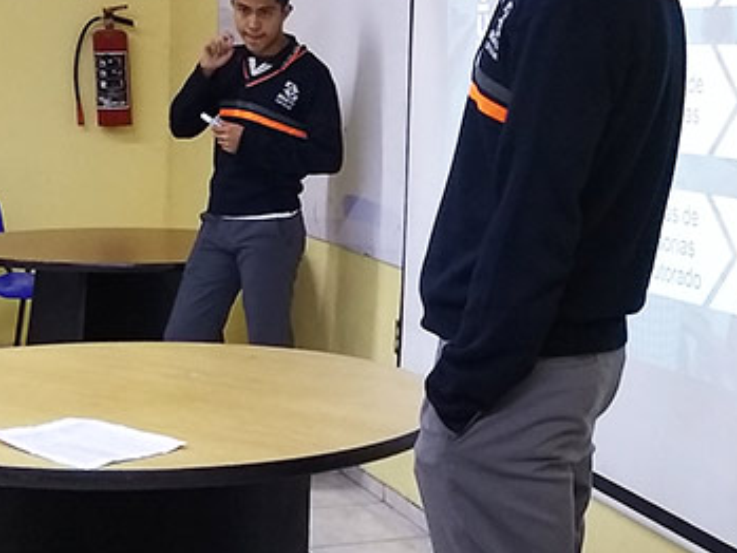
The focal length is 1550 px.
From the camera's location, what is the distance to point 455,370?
2.20 m

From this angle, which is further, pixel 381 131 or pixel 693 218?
pixel 381 131

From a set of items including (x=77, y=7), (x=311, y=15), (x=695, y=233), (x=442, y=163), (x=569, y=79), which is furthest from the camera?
(x=77, y=7)

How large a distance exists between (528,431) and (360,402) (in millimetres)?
719

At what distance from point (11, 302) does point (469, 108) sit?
5501 millimetres

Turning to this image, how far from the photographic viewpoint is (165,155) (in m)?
7.58

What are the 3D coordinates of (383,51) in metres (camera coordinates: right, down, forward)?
(0.05, -0.74, 5.09)

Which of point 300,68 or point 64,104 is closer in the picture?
point 300,68

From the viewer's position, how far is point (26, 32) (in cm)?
724

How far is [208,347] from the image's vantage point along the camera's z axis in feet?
11.6

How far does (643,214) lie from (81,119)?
5.47 m

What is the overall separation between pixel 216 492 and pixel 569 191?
114 centimetres

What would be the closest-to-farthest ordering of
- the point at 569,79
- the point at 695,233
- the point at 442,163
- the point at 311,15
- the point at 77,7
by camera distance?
the point at 569,79, the point at 695,233, the point at 442,163, the point at 311,15, the point at 77,7

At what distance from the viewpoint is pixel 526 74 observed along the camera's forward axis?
2.15 meters

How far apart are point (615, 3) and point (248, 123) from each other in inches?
122

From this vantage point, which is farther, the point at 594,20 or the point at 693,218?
the point at 693,218

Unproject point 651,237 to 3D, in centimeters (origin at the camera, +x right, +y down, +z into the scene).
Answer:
(42, -6, 234)

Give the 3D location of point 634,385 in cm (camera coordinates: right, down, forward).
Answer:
(63, 26, 373)

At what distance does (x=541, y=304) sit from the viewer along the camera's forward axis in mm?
2140

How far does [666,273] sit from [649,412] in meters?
0.34

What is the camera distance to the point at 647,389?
12.1 feet

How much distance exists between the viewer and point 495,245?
7.06 ft

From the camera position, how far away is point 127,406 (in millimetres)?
2860
